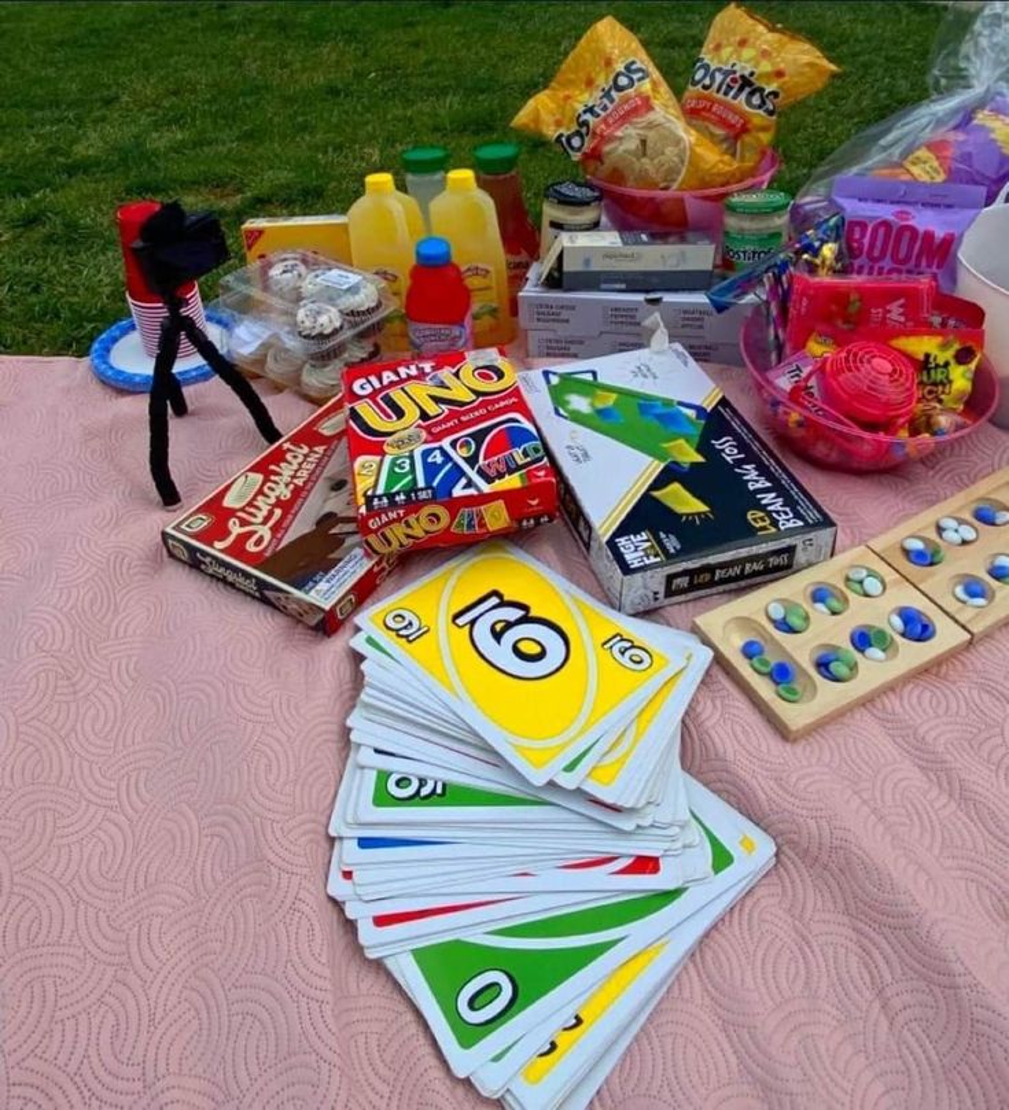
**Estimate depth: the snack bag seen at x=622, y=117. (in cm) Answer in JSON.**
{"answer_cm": 193.5}

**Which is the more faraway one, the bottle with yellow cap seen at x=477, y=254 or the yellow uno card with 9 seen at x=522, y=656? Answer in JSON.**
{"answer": "bottle with yellow cap"}

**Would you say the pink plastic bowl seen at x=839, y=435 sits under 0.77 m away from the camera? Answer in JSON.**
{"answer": false}

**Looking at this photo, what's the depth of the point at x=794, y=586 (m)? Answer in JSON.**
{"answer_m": 1.585}

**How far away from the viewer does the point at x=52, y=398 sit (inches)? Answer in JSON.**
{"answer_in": 78.1}

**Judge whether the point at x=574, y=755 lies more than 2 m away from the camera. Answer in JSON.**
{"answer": false}

